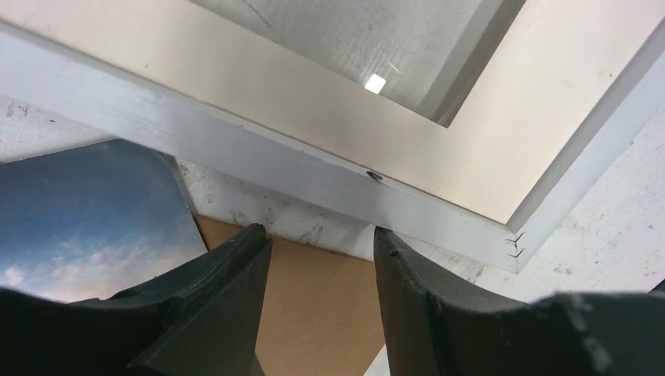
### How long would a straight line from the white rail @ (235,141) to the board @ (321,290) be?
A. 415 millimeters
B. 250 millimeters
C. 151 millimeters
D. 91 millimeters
D

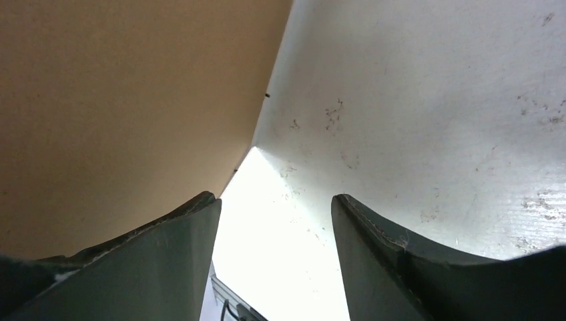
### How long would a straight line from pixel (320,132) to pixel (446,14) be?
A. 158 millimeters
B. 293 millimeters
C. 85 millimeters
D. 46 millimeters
A

